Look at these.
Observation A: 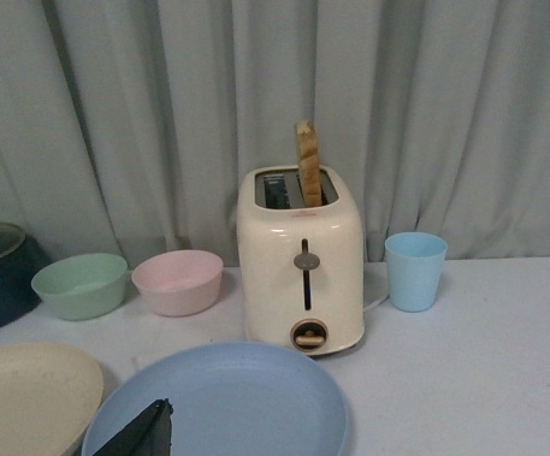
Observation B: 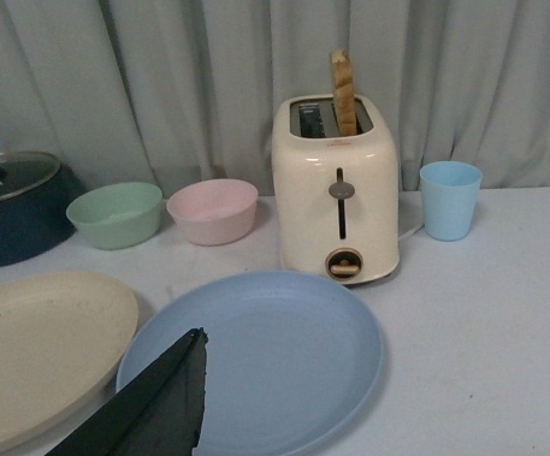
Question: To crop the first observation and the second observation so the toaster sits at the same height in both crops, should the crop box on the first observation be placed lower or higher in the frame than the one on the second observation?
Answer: Lower

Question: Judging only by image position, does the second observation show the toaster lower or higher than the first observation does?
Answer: Higher

